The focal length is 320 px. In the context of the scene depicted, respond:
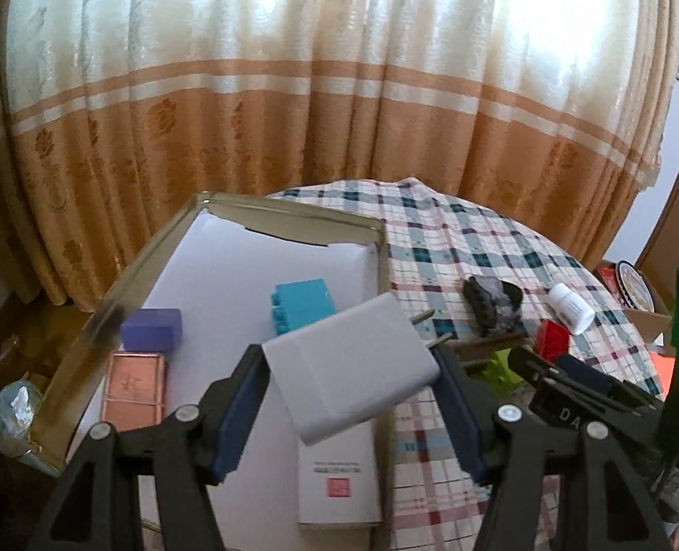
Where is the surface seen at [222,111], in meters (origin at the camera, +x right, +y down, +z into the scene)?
(-0.218, -0.301, 0.504)

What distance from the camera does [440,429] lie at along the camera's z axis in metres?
0.200

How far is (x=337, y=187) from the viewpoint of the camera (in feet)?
1.428

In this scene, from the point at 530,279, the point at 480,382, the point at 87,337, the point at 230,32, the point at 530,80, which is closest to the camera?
the point at 480,382

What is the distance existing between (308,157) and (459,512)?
2.031ft

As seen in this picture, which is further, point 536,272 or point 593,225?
point 593,225

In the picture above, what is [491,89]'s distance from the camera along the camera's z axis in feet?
1.647

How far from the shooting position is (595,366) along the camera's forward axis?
23.8 cm

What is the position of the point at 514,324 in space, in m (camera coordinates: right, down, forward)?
(0.160, 0.045, 0.259)

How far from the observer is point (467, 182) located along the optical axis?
63.8 centimetres

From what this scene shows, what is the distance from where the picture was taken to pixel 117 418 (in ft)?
0.463

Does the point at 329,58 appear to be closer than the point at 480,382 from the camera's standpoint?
No

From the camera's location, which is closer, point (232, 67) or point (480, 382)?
point (480, 382)

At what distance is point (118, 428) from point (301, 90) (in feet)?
1.850

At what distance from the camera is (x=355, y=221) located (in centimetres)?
31.3

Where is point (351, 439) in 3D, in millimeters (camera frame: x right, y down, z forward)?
(6, 88, 155)

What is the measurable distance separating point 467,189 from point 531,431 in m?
0.670

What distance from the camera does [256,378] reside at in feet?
0.319

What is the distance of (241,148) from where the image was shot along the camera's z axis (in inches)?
22.44

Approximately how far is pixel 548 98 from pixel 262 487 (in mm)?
819

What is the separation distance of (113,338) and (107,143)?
610 mm

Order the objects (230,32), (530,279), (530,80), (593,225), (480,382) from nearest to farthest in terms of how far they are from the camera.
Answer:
(480,382) < (530,279) < (230,32) < (530,80) < (593,225)

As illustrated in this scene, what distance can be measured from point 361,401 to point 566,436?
6.3cm
